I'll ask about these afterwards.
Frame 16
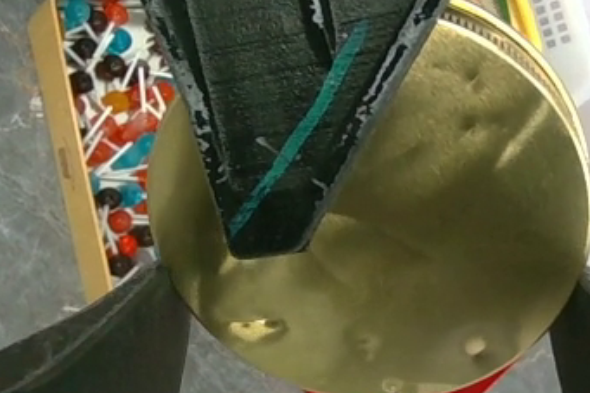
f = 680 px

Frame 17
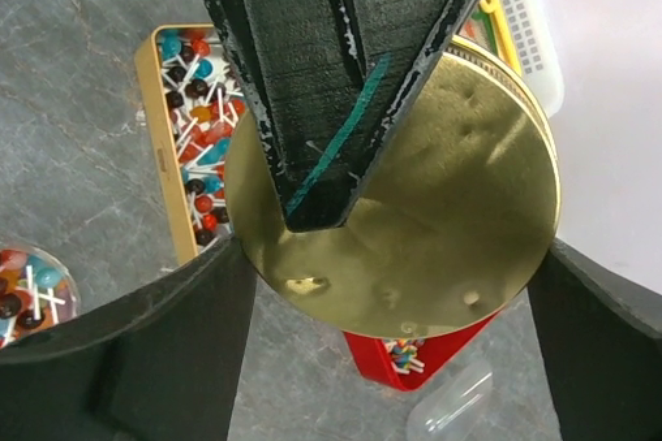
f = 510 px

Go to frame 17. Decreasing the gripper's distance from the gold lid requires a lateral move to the right.
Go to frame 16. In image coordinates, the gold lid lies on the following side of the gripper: right.
